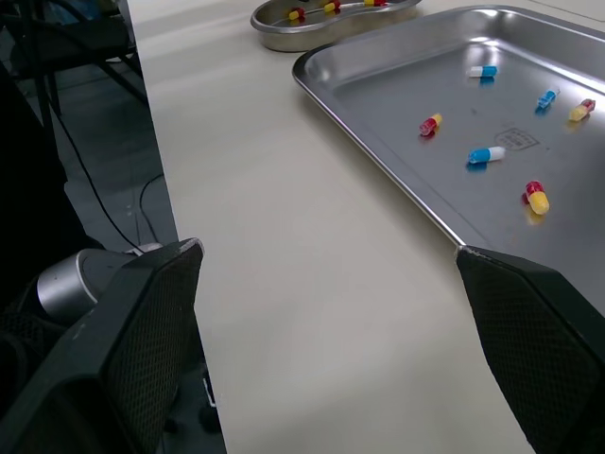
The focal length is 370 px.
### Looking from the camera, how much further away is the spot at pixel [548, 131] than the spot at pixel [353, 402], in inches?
3.9

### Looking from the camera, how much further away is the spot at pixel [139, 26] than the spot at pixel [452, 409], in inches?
14.3

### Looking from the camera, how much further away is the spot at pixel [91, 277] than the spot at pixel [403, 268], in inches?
6.6

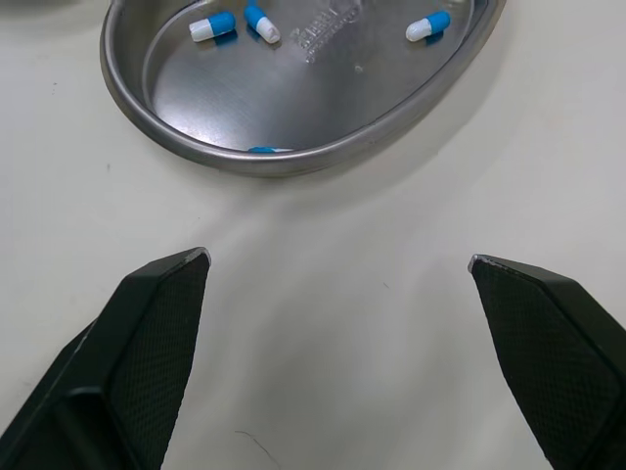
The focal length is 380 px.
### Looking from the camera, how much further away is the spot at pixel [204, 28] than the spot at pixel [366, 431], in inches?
1.5

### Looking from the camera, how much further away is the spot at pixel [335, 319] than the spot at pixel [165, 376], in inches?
2.3

